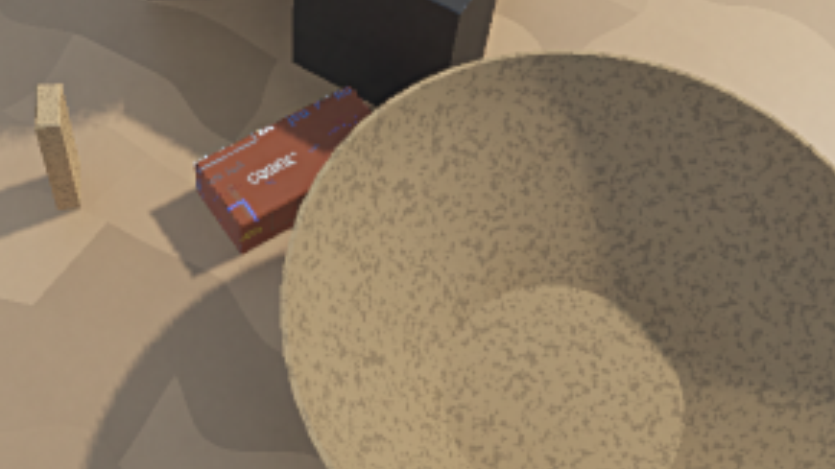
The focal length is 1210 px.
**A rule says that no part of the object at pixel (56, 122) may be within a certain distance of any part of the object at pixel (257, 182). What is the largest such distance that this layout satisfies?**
Around 4.5 centimeters.

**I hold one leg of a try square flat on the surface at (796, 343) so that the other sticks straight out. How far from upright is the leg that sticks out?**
Around 50 deg.

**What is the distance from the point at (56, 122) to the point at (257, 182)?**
Around 7.8 centimeters.

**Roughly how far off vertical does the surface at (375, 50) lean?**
Around 0 deg.

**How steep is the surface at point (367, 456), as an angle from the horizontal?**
Around 53 deg.

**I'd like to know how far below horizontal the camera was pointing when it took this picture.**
Around 59 deg.

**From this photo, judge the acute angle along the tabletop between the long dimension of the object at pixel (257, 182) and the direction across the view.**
Around 36 deg.

